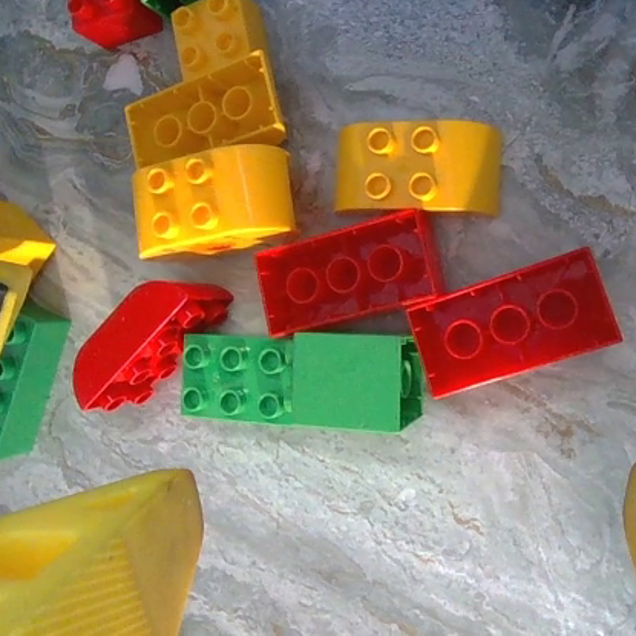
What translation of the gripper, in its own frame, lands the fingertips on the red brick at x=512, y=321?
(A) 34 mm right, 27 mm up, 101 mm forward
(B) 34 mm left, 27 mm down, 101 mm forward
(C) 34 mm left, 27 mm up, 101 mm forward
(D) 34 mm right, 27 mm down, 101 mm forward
D
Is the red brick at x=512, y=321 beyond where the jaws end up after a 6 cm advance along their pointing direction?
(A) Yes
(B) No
A
